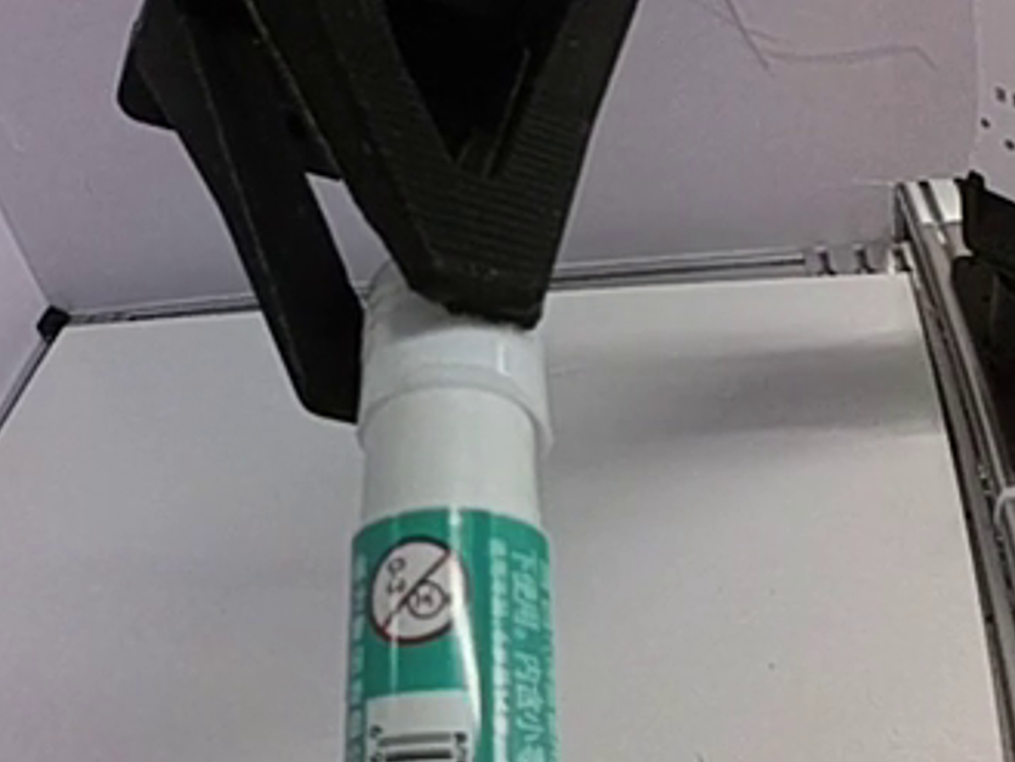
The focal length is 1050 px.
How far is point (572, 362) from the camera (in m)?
0.718
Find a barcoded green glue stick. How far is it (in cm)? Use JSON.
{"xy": [448, 723], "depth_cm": 8.4}
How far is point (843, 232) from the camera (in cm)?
77.9
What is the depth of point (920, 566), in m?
0.528
